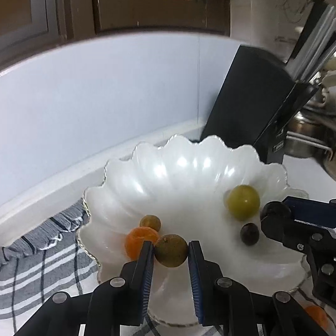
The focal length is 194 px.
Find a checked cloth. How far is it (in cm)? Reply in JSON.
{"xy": [25, 276], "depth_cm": 20.5}
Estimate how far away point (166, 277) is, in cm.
20.7
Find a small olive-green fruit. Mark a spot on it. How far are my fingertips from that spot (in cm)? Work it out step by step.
Where the fingertips would meet: at (170, 247), depth ≈ 13.1 cm
Small olive-green fruit: at (171, 250), depth ≈ 11.2 cm
Ahead = object depth - fingertip depth = 11.2 - 13.1 = -1.9 cm
Right of the fingertips ≈ 0.1 cm
Down from the fingertips ≈ -0.3 cm
Straight-line distance = √(ahead² + right² + down²) = √((-1.9)² + 0.1² + (-0.3)²) = 1.9 cm
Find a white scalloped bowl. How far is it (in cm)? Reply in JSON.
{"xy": [195, 172], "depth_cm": 31.2}
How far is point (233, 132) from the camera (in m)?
0.31
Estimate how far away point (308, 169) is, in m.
0.36
